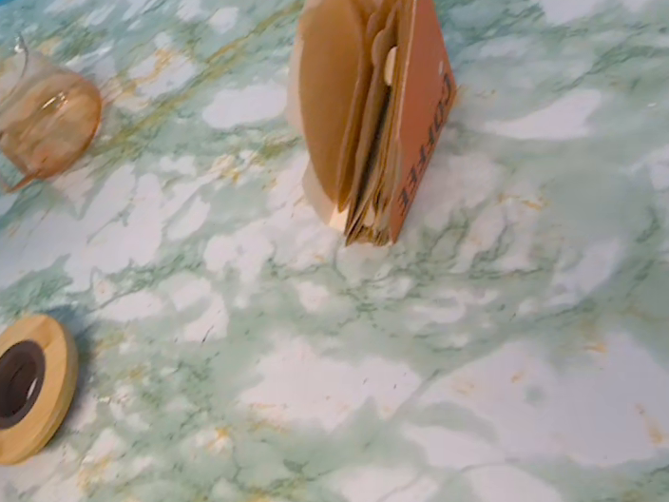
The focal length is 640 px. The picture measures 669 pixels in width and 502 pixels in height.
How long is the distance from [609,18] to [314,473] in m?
0.303

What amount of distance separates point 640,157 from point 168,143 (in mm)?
346

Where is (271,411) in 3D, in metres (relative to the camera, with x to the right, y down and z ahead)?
(-0.038, 0.087, 0.385)

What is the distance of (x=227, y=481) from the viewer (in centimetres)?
38.1

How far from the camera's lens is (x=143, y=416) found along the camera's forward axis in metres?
0.424

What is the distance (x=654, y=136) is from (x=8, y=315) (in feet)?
1.609

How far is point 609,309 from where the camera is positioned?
1.080 feet

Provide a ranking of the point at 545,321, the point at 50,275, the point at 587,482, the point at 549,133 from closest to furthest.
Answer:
the point at 587,482 → the point at 545,321 → the point at 549,133 → the point at 50,275

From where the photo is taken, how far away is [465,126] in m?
0.403

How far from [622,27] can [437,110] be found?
4.53 inches

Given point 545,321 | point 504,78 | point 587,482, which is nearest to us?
point 587,482

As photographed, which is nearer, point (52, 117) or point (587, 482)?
point (587, 482)

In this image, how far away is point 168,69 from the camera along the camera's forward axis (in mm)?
560

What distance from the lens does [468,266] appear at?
36.8 cm

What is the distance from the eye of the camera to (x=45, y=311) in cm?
50.6

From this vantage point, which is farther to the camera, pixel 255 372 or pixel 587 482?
pixel 255 372

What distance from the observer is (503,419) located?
1.085ft

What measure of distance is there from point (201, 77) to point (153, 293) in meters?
0.186

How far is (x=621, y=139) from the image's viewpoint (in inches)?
14.12

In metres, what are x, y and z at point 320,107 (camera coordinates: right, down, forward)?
(-0.008, -0.077, 0.354)

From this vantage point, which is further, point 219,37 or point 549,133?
point 219,37

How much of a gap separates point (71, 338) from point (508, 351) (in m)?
0.302

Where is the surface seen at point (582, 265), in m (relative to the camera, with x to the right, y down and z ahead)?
(0.126, 0.005, 0.342)
